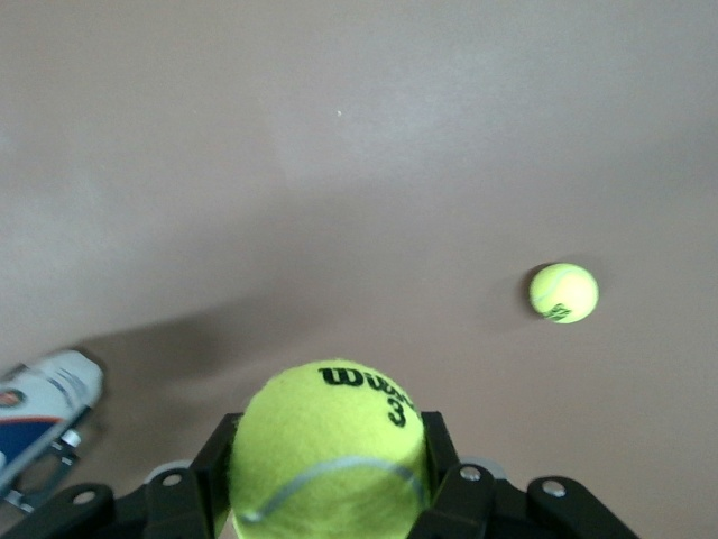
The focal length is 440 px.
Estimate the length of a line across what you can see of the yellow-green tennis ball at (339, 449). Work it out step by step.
Physical span ≈ 5.7 cm
Endpoints: (231, 449), (426, 449)
Span in pixels = 426 − 231 = 195 px
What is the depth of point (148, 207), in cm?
47.9
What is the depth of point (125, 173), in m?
0.470
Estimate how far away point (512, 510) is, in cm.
10.4
